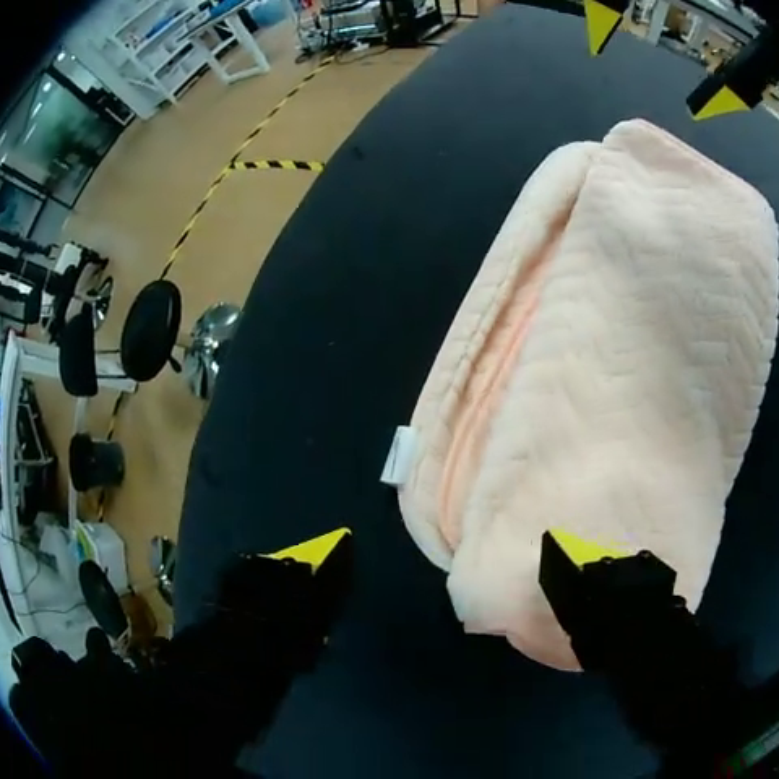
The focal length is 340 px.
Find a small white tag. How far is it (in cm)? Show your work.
Pixel: (401, 453)
Opposite edges: (392, 486), (410, 427)
Span in the image = sqrt((410 - 392)^2 + (486 - 427)^2) = 62 px
True span ≈ 3.2 cm
Depth = focal length * true span / span in the image = 340 * 3.2 / 62 = 17.5 cm
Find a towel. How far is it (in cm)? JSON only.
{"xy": [588, 404], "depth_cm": 16.0}
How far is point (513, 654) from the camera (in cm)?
16.9
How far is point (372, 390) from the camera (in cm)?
18.9
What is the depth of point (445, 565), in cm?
16.6
